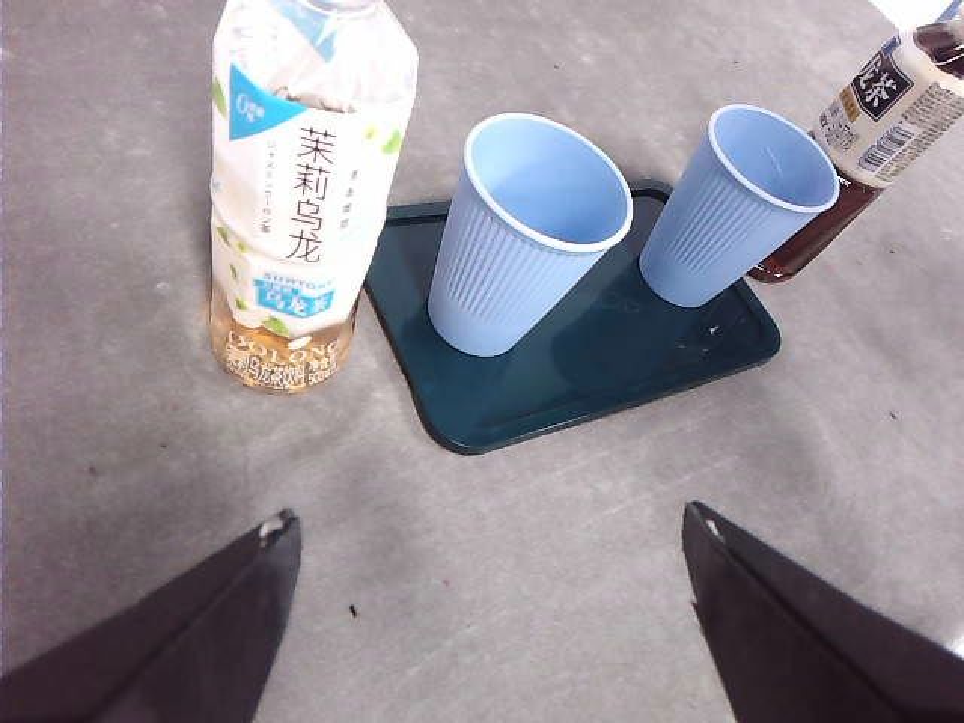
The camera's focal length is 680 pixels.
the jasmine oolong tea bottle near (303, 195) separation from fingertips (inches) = 6
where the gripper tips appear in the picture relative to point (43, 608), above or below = above
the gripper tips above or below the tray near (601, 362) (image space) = below
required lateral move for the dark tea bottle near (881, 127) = right
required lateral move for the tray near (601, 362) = right
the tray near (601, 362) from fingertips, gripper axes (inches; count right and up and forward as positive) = 2, -3, 11
